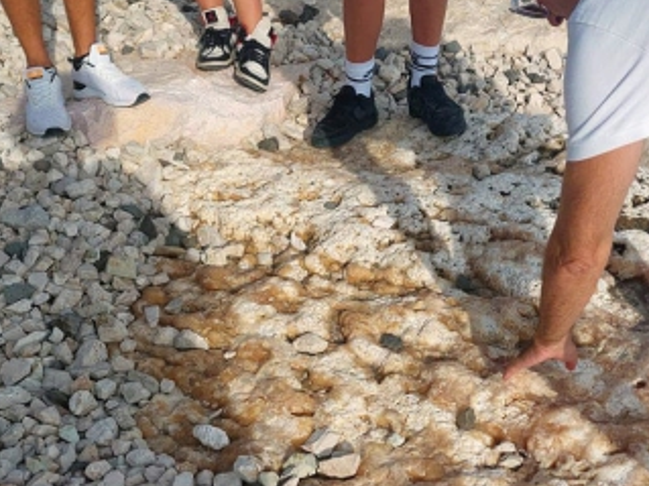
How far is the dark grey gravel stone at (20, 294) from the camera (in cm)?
305.5
